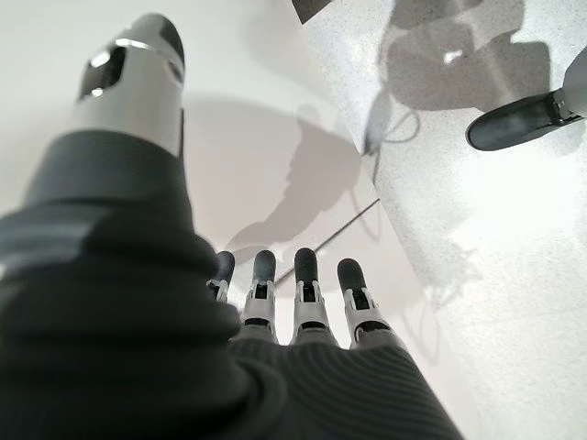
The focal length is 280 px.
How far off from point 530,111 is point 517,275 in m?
0.275

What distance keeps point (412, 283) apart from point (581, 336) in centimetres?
30.7

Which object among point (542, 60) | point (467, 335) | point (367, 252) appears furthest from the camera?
point (467, 335)

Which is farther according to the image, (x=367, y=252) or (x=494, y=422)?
(x=494, y=422)

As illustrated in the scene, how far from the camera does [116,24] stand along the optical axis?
0.574ft

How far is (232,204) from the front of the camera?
0.648 ft

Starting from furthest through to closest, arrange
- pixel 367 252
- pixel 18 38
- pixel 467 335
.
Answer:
pixel 467 335 → pixel 367 252 → pixel 18 38

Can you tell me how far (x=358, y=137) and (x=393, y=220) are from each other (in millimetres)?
180

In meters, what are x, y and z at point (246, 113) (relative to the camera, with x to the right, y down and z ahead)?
(-0.024, -0.082, 0.260)

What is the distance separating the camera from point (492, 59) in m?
0.474

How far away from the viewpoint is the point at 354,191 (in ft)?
1.384

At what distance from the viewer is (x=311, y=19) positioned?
0.589 metres

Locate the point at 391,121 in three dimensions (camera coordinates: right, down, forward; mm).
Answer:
(223, -156, 553)

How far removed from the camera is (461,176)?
52.1cm

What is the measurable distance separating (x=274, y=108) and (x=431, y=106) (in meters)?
0.355

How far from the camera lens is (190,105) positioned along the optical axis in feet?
0.661

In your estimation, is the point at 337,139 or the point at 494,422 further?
the point at 494,422

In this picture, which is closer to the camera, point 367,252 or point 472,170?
point 367,252

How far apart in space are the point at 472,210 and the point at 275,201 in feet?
1.471

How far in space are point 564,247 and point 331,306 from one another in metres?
0.481

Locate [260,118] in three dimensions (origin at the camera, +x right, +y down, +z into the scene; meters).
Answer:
(-0.013, -0.081, 0.276)

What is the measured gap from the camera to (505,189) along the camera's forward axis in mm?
499

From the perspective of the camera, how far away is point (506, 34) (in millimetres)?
460
